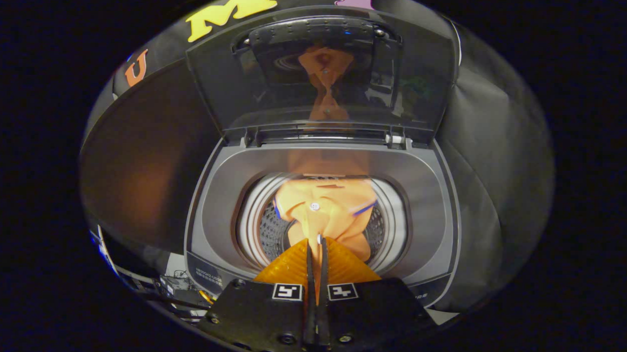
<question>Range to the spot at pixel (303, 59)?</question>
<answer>5.8in</answer>
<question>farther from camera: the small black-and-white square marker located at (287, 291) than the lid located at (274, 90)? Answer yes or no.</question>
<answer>no</answer>
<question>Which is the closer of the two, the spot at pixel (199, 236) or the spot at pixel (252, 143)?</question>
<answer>the spot at pixel (199, 236)</answer>
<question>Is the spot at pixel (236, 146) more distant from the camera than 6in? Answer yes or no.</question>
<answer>yes</answer>
